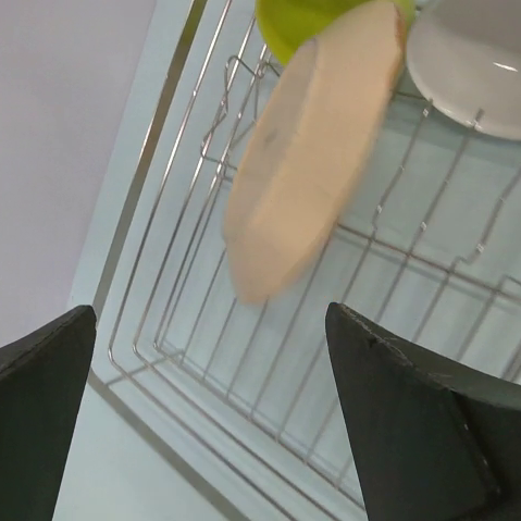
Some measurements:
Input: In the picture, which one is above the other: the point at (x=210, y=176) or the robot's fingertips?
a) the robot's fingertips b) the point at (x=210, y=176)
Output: b) the point at (x=210, y=176)
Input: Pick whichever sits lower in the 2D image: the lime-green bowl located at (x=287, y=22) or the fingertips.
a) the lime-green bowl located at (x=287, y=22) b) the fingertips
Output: b) the fingertips
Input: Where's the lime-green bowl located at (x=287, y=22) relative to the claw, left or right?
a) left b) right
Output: b) right
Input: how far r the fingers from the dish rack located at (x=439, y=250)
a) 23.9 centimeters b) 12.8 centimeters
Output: a) 23.9 centimeters
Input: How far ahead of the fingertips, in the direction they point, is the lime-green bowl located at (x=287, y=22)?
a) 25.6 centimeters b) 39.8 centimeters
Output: a) 25.6 centimeters
